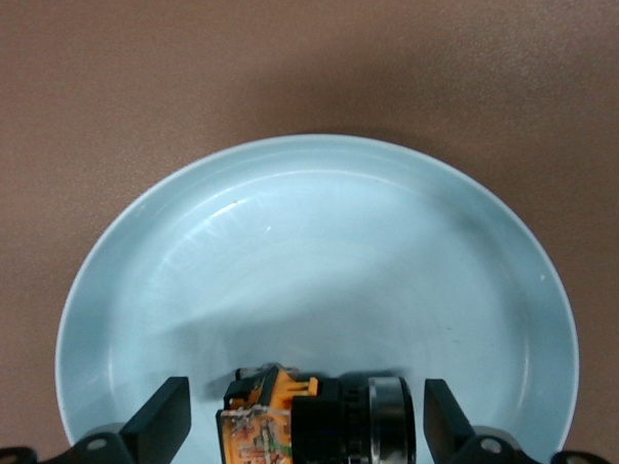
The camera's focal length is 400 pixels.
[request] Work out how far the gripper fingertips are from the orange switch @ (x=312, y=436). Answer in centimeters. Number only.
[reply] 3.1
